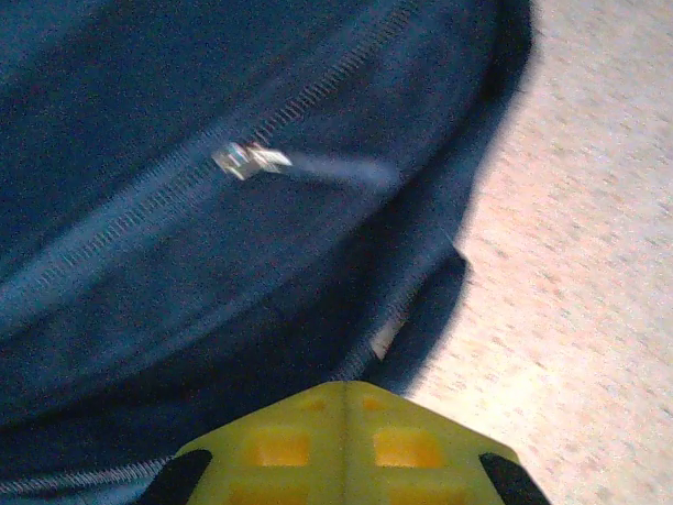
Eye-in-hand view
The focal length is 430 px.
how far between the surface at (462, 328) and the surface at (467, 358) Approximately 1.5cm.
how far between the surface at (451, 322) and the surface at (519, 415) Approximately 6.1cm.
how far between the surface at (531, 166) and the surface at (585, 445) Approximately 14.5cm.
Depth of the surface at (585, 445) from the viewer? Approximately 21.6cm.
From where this photo was taken, how far away is the surface at (451, 322)? Approximately 20.5cm.
How far from the camera would you say the surface at (467, 358) is? Approximately 21.2cm.
What's the camera's distance to the surface at (462, 328)? Approximately 21.2cm.
What's the depth of the surface at (531, 166) in this frame? Approximately 22.2cm.
